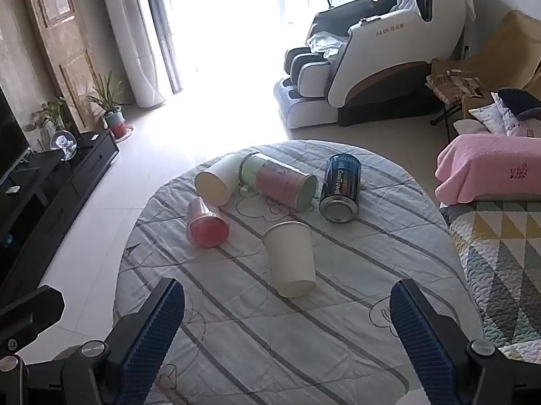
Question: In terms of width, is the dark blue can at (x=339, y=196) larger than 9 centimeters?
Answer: no

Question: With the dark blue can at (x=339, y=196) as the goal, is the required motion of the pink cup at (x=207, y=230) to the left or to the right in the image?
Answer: right

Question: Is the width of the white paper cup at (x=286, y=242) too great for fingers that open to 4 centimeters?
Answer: yes

